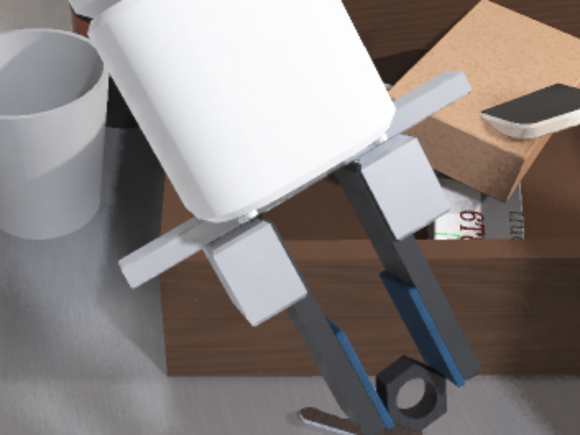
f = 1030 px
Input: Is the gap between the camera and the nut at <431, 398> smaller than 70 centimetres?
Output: yes
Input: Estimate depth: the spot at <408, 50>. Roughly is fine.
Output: The camera is 67 centimetres from the spot at <408, 50>.
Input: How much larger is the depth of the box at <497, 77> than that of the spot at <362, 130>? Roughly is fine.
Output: 33 centimetres more distance.
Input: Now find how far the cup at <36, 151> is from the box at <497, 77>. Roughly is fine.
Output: About 24 centimetres.
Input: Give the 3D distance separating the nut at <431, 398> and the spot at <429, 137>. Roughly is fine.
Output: Looks like 27 centimetres.
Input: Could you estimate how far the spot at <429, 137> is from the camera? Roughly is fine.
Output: About 52 centimetres.
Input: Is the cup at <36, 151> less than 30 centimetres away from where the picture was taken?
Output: no
